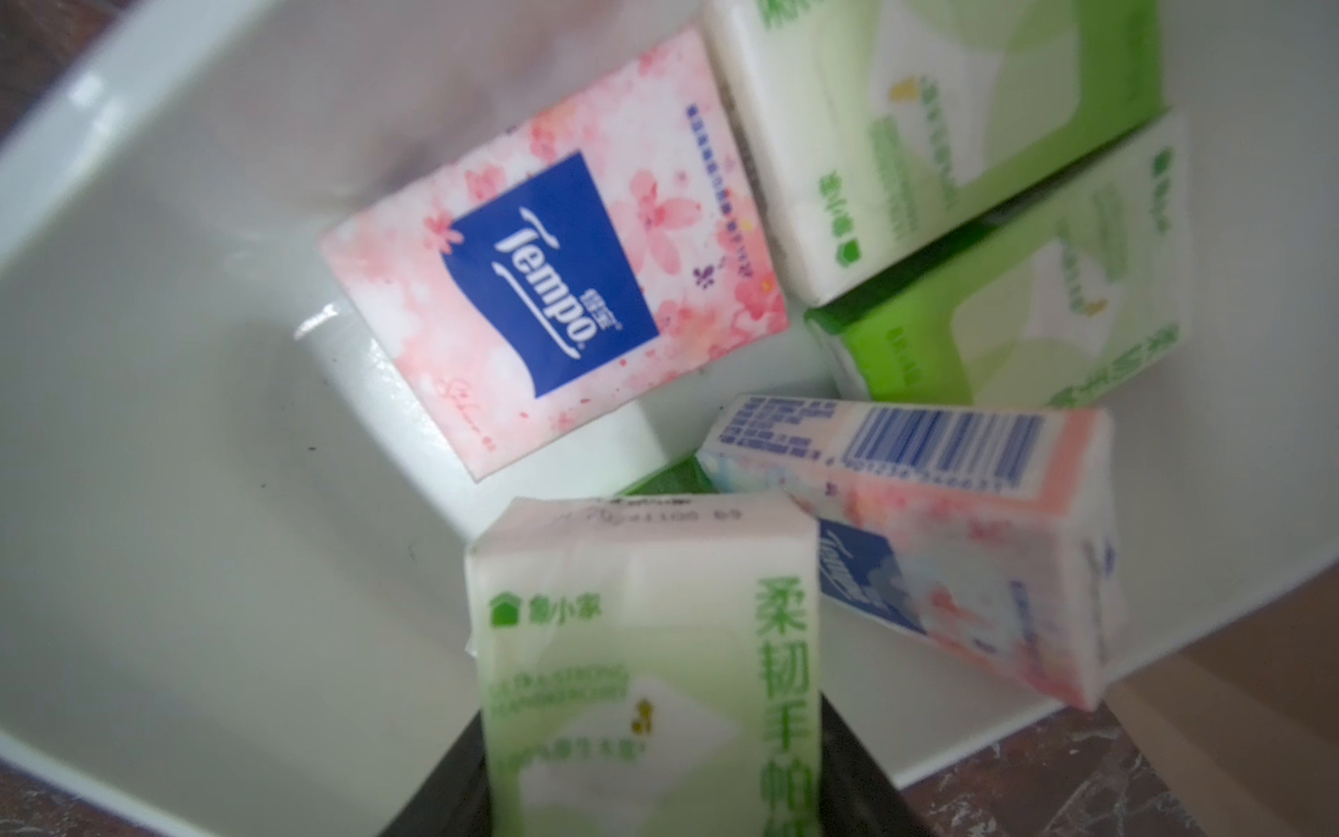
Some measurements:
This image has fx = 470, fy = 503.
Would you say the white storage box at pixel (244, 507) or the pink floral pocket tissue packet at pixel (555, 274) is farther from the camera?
The white storage box.

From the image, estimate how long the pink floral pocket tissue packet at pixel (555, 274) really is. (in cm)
7.3 centimetres.

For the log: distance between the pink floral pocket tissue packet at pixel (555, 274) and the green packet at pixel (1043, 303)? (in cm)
10.1 centimetres.

